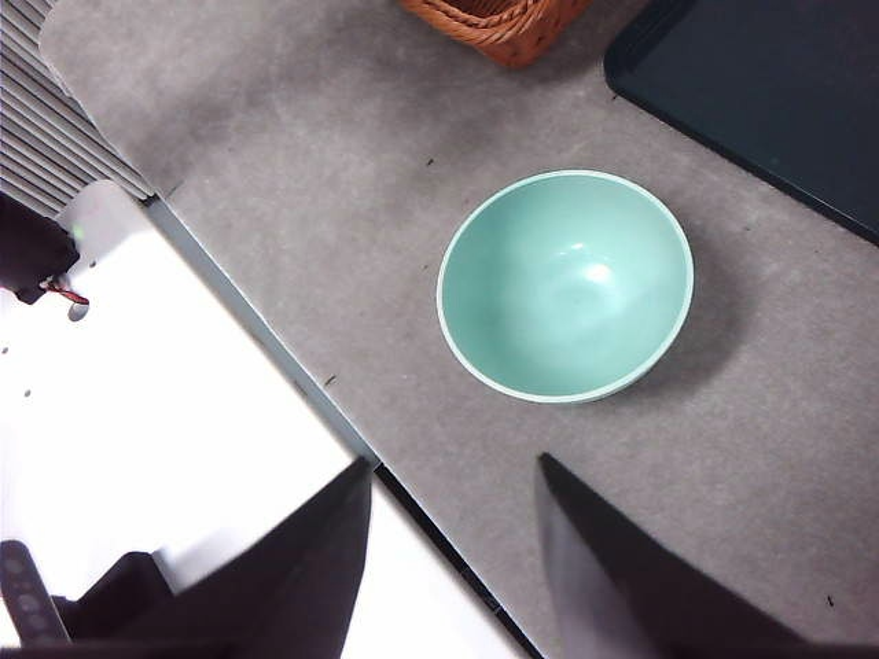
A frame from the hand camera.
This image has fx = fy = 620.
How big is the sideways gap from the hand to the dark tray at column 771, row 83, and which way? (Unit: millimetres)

179 mm right

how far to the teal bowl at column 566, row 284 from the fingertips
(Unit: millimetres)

239 mm

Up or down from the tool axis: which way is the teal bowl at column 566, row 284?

down

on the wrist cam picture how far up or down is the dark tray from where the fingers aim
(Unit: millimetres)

74 mm up

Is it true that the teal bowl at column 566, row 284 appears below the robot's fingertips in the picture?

no

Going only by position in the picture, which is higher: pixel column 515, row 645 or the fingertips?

the fingertips

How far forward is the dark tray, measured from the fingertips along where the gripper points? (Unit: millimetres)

270 mm

